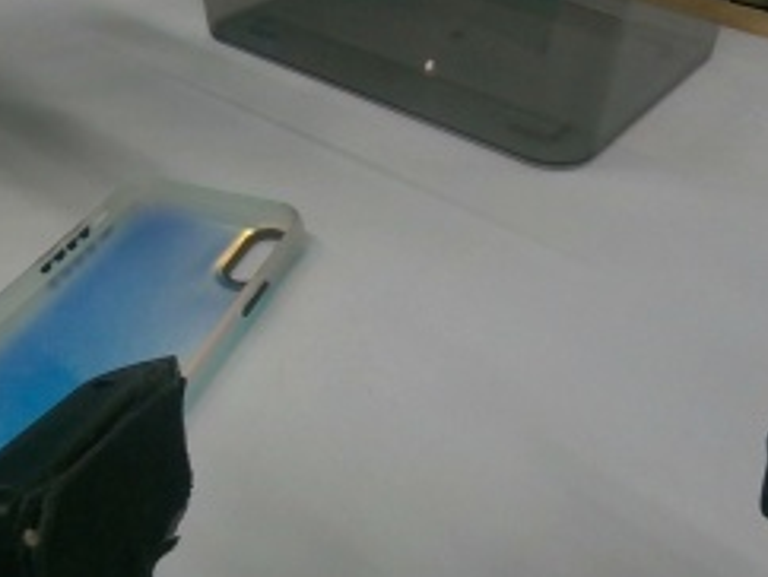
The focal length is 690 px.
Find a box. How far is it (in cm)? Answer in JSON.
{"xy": [464, 42], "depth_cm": 26.7}
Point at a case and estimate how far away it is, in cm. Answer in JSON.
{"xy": [84, 328], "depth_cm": 21.4}
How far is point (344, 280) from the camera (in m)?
0.232
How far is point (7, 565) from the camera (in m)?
0.061
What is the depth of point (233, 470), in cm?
18.0
